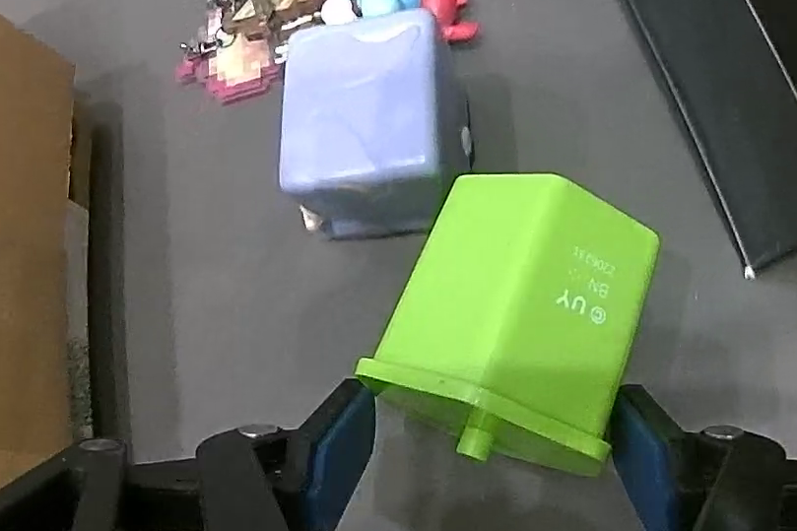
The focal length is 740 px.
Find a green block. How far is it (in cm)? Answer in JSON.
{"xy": [518, 311], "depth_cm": 12.9}
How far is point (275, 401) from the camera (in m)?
0.200
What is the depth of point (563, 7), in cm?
21.9
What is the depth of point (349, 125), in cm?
16.9
